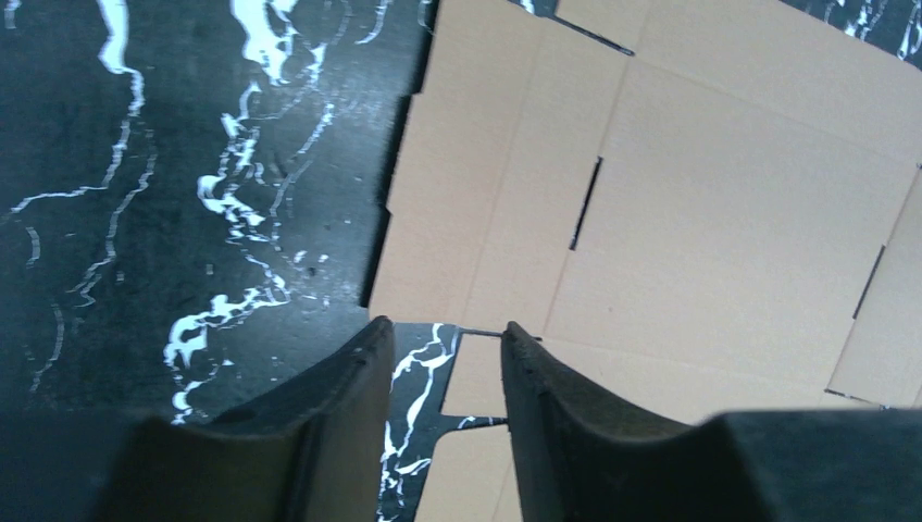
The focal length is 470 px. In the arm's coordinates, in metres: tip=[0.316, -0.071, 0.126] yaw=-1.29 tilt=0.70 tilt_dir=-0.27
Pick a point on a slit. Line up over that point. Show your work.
Slit: pixel (600, 160)
Going straight down, the gripper lands at: (361, 243)
Gap right in the picture ≈ 0.151 m
Gap up in the picture ≈ 0.040 m
Picture right, in the arm's axes = (cos(yaw), sin(yaw)) = (cos(-1.29), sin(-1.29)) = (0.277, -0.961)
Picture up, in the arm's axes = (-sin(yaw), cos(yaw)) = (0.961, 0.277)
Move = gap right × picture right + gap up × picture up = 0.151 × (0.277, -0.961) + 0.040 × (0.961, 0.277) = (0.080, -0.134) m
Target = tip + move = (0.316, -0.071) + (0.080, -0.134) = (0.396, -0.205) m
Distance to move = √(0.080² + (-0.134)²) = 0.156 m
Lined up already (within 0.02 m)? 0.156 ≥ 0.02, so no
